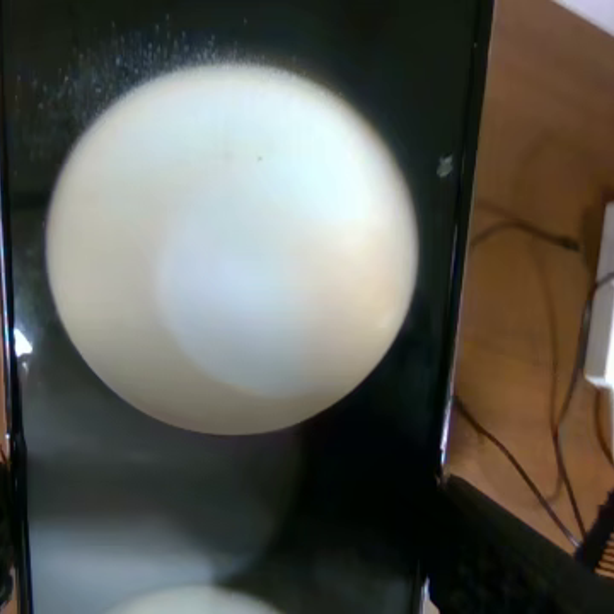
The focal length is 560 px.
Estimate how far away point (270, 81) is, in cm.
8.0
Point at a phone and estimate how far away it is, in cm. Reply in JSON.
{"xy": [272, 519], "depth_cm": 9.7}
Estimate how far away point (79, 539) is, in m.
0.097
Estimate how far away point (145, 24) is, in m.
0.078
